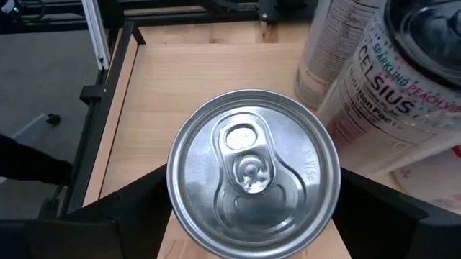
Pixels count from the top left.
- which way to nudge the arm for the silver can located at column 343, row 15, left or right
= right
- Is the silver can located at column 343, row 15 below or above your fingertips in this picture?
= above
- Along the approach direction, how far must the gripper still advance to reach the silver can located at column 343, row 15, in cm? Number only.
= 6
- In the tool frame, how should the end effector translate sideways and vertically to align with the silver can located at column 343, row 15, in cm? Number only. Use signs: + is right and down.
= 6, -7
